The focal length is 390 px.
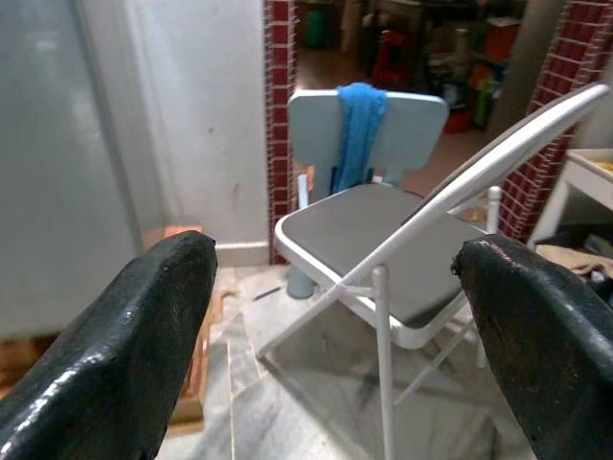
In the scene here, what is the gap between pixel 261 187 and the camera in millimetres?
1193

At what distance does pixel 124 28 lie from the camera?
33.96 inches

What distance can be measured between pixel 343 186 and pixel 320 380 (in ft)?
1.619

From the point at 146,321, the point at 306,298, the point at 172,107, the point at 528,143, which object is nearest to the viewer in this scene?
the point at 146,321

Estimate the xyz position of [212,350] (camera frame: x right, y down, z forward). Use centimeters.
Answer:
(-26.0, 33.4, 104.6)

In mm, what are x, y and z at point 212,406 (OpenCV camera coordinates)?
(-228, 427, 916)

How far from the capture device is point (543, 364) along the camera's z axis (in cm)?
6.9

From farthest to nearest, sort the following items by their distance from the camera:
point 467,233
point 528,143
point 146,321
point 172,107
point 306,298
point 306,298, point 172,107, point 467,233, point 528,143, point 146,321

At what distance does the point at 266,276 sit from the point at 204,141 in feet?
1.573

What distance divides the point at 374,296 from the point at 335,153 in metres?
0.456

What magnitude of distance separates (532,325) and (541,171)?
1468 mm

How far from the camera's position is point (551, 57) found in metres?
1.248

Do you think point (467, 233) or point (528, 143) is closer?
point (528, 143)

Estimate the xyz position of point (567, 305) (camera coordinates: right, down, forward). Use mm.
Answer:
(44, 13, 66)

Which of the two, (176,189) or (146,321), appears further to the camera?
(176,189)

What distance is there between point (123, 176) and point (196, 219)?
527mm

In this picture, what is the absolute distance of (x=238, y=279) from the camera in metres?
1.275

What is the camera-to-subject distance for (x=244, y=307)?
117.7 cm

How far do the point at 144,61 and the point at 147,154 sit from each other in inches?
8.95

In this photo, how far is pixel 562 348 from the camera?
0.211ft

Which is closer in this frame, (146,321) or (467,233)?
(146,321)

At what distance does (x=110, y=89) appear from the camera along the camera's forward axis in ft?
2.146

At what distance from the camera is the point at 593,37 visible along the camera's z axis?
3.639 feet
